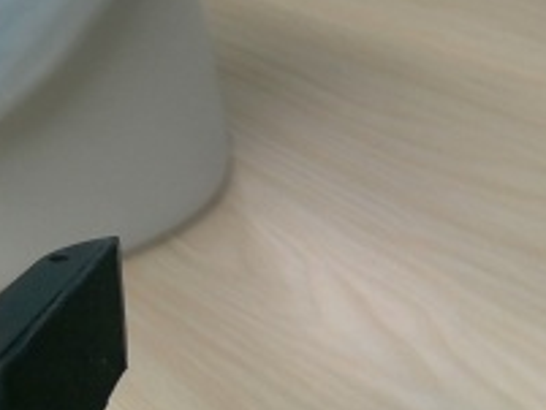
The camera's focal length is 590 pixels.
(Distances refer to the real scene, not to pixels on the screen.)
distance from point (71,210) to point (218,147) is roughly 7.8 cm
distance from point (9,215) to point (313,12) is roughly 27.0 cm
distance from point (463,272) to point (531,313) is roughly 3.2 cm
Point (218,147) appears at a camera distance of 29.5 cm.
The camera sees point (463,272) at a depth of 25.1 cm.
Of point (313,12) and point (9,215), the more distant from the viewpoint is point (313,12).
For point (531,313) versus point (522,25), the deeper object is point (522,25).
